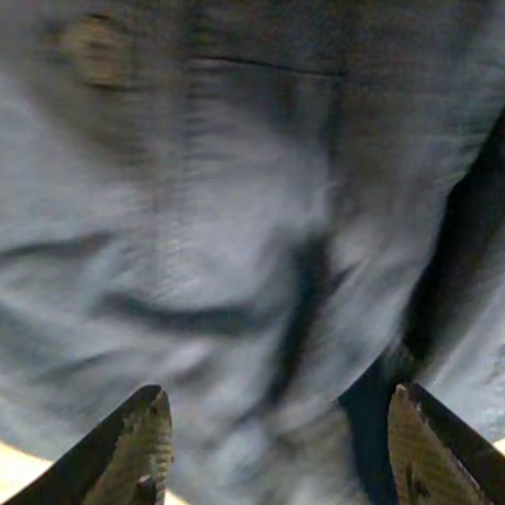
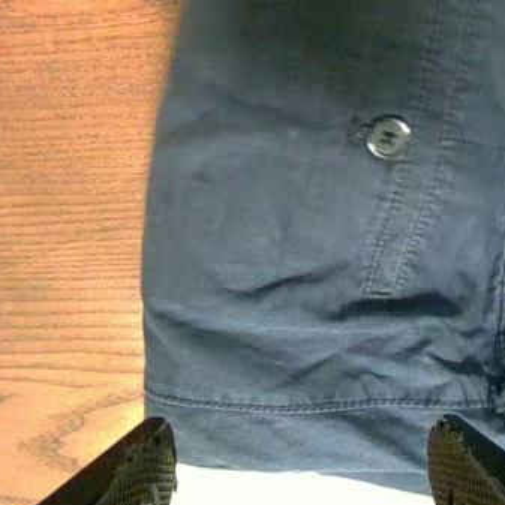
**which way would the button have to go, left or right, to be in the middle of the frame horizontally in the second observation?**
left

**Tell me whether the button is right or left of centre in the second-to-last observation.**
left

